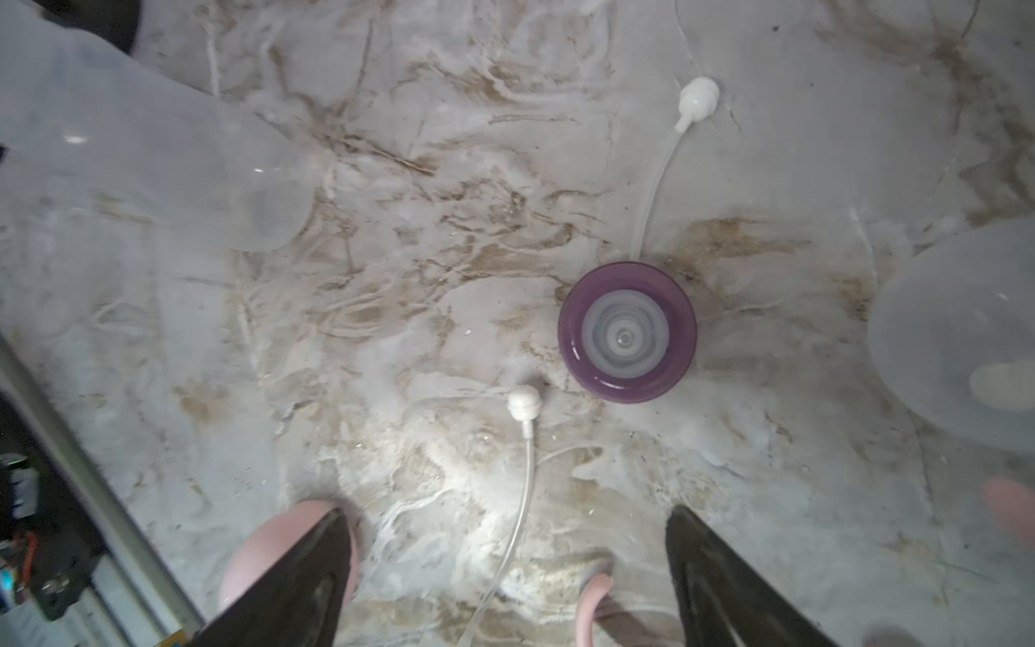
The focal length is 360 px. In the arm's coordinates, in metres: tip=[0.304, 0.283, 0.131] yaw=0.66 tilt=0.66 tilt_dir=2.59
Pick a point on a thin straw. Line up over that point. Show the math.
Thin straw: pixel (529, 477)
Going straight down, the gripper lands at: (566, 451)
Offset right in the picture: about -0.021 m
Offset up in the picture: about -0.014 m
Picture right, in the arm's axes = (cos(yaw), sin(yaw)) = (cos(0.66), sin(0.66)) = (0.790, 0.613)
Picture up, in the arm's axes = (-sin(yaw), cos(yaw)) = (-0.613, 0.790)
Move = offset right * picture right + offset up * picture up = -0.021 * (0.790, 0.613) + (-0.014) * (-0.613, 0.790) = (-0.008, -0.024) m
Target = tip + move = (0.304, 0.283) + (-0.008, -0.024) = (0.296, 0.259) m
Length of the move = sqrt((-0.008)^2 + (-0.024)^2) = 0.025 m
Lined up before the move (within 0.02 m)? 0.025 >= 0.02, so no
